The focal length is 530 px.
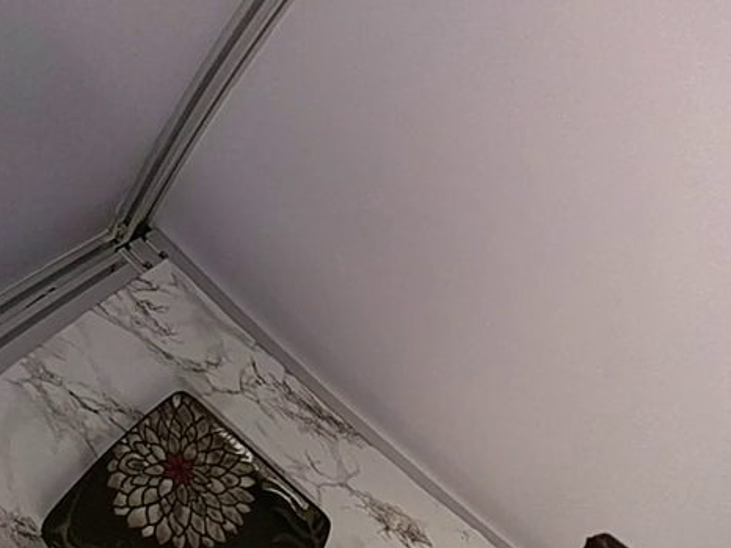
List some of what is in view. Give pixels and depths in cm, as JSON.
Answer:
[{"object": "black plate", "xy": [181, 533], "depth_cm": 36.7}]

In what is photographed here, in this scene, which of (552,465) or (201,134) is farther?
(552,465)

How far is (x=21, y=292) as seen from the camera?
1.432ft

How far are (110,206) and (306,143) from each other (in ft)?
0.76

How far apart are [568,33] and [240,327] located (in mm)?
441

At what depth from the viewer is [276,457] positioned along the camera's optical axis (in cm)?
49.0

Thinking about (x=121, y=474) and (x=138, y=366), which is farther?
(x=138, y=366)

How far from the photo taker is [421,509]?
22.26 inches

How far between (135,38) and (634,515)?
73.7cm

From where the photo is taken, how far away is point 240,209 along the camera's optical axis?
0.56 metres

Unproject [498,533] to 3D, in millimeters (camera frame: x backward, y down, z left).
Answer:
(-620, 335, -175)

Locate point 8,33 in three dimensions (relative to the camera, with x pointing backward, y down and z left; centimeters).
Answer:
(-23.7, -14.2, 20.4)

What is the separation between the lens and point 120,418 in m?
0.41

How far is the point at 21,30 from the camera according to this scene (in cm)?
24.5

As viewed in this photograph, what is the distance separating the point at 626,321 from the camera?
0.48 metres

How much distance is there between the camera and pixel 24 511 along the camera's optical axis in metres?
0.30

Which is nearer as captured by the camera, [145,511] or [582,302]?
[145,511]

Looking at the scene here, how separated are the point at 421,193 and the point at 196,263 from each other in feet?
0.91
